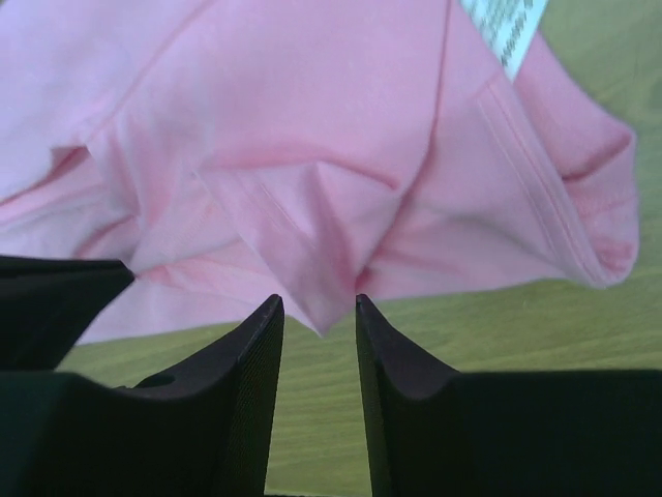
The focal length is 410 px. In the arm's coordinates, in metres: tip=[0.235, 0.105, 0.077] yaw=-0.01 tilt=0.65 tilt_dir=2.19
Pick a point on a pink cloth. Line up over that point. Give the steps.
Pink cloth: pixel (311, 152)
Where the gripper would land: (367, 254)
Gap right in the picture ~ -0.032 m
Gap up in the picture ~ 0.046 m
Picture right, in the arm's axes = (cos(yaw), sin(yaw)) = (cos(-0.01), sin(-0.01)) = (1.000, -0.010)
Picture up, in the arm's axes = (-sin(yaw), cos(yaw)) = (0.010, 1.000)
Move = gap right * picture right + gap up * picture up = -0.032 * (1.000, -0.010) + 0.046 * (0.010, 1.000) = (-0.032, 0.046) m
Goal = tip + move = (0.235, 0.105) + (-0.032, 0.046) = (0.203, 0.151) m
Distance to move = sqrt((-0.032)**2 + 0.046**2) = 0.056 m
Lined up to begin with (within 0.02 m)? 0.056 >= 0.02, so no
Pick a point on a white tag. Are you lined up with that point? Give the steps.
White tag: pixel (507, 23)
Where the gripper would land: (367, 254)
Gap right in the picture ~ 0.051 m
Gap up in the picture ~ 0.097 m
Picture right, in the arm's axes = (cos(yaw), sin(yaw)) = (cos(-0.01), sin(-0.01)) = (1.000, -0.010)
Picture up, in the arm's axes = (-sin(yaw), cos(yaw)) = (0.010, 1.000)
Move = gap right * picture right + gap up * picture up = 0.051 * (1.000, -0.010) + 0.097 * (0.010, 1.000) = (0.052, 0.096) m
Goal = tip + move = (0.235, 0.105) + (0.052, 0.096) = (0.287, 0.201) m
Distance to move = sqrt(0.052**2 + 0.096**2) = 0.109 m
Lined up (within 0.02 m)? 0.109 >= 0.02, so no
